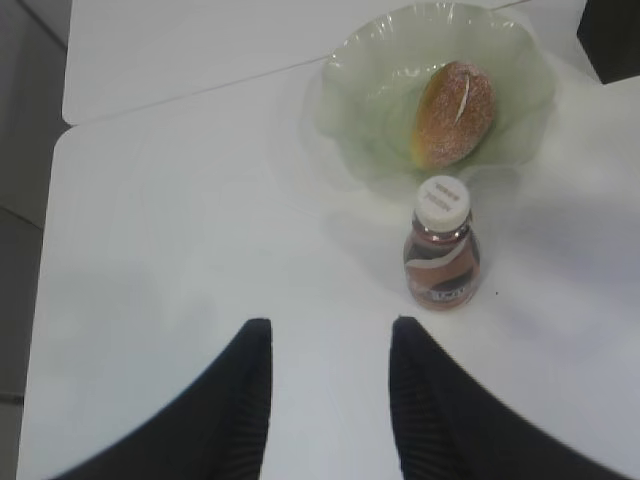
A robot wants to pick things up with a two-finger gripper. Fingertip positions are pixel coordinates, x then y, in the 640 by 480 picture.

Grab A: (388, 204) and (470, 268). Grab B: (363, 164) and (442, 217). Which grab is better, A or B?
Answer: A

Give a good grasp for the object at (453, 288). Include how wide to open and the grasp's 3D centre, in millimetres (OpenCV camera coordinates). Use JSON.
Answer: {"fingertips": [[395, 231], [490, 233]], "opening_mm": 58, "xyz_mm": [77, 5, 314]}

